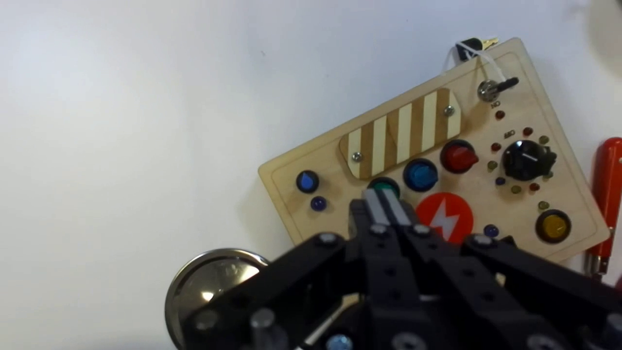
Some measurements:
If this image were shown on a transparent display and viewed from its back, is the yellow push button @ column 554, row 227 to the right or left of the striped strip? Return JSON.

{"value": "left"}

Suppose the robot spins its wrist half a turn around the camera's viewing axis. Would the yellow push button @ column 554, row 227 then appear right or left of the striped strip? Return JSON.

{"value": "left"}

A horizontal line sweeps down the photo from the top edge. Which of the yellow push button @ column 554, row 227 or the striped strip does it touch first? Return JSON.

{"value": "the striped strip"}

